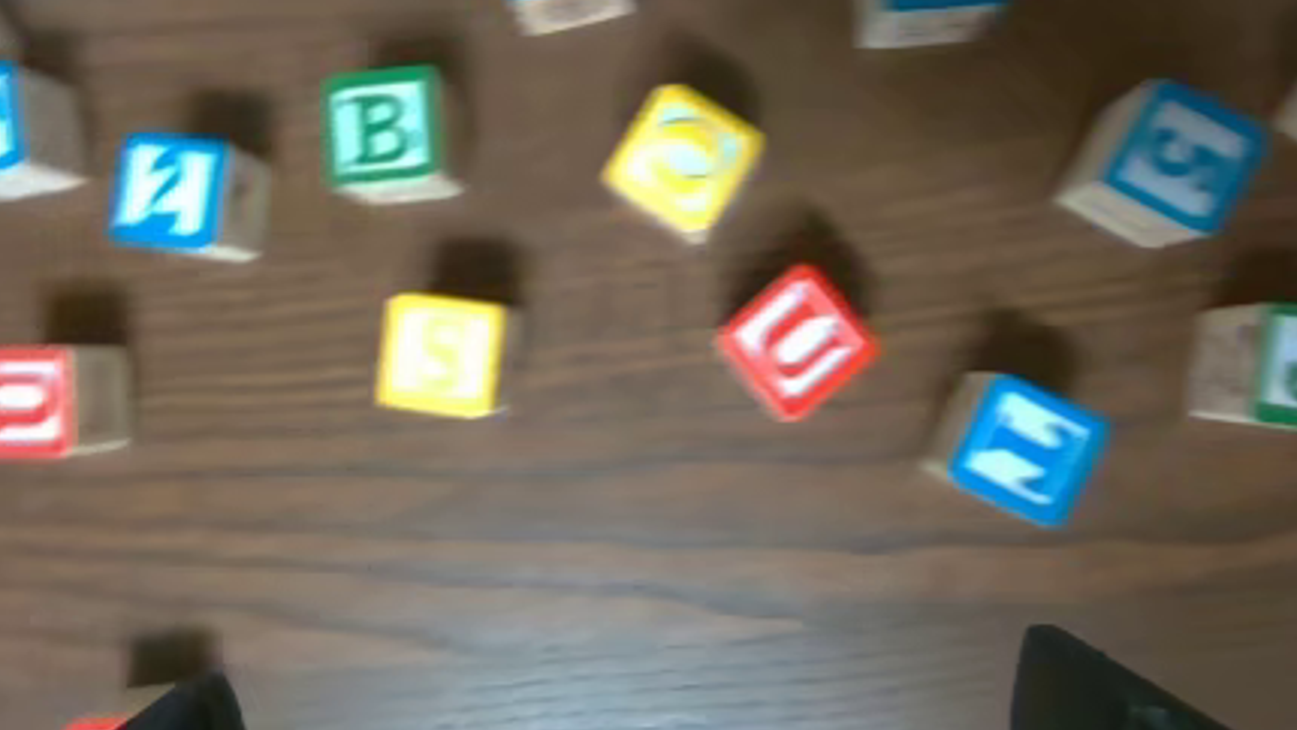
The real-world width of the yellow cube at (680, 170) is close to 31 mm.
